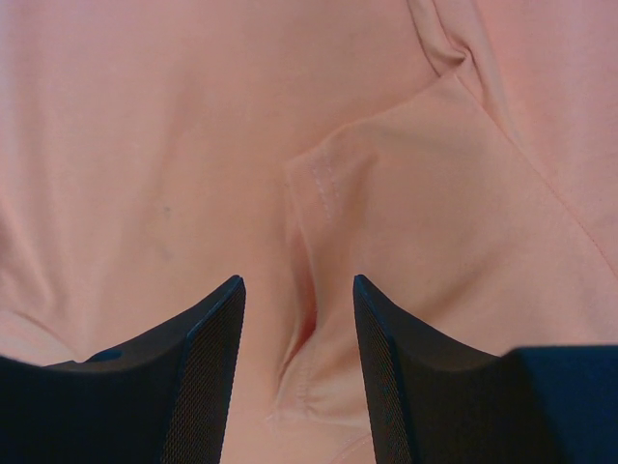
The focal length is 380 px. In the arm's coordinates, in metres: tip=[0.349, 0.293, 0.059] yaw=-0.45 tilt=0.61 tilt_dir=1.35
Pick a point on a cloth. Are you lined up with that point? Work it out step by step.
Cloth: at (421, 145)
Spot straight below the gripper: (311, 256)
Error right in the picture ≈ 0.046 m
Error up in the picture ≈ 0.051 m
Picture right, in the arm's axes = (cos(yaw), sin(yaw)) = (cos(-0.45), sin(-0.45)) = (0.900, -0.435)
Picture up, in the arm's axes = (-sin(yaw), cos(yaw)) = (0.435, 0.900)
Move = error right × picture right + error up × picture up = 0.046 × (0.900, -0.435) + 0.051 × (0.435, 0.900) = (0.064, 0.026) m
Goal = tip + move = (0.349, 0.293) + (0.064, 0.026) = (0.413, 0.319) m
Length of the move = √(0.064² + 0.026²) = 0.069 m
Lined up (within 0.02 m)? 0.069 ≥ 0.02, so no
